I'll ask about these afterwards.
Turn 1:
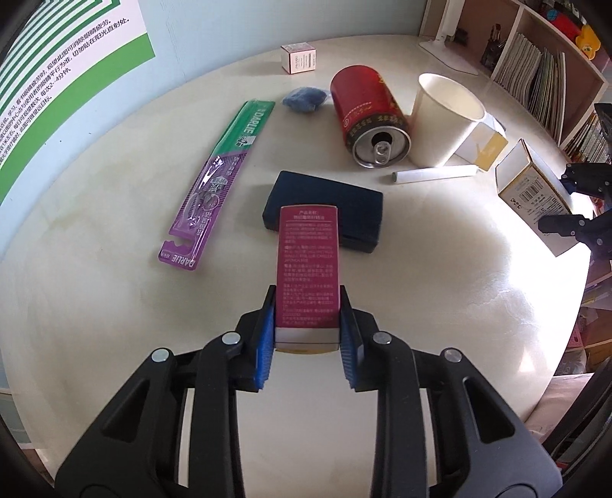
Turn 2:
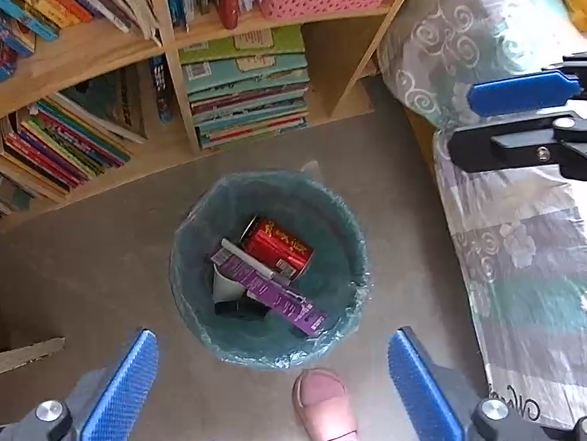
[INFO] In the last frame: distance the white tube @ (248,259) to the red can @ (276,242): 0.05 metres.
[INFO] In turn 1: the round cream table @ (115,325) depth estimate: 0.15 metres.
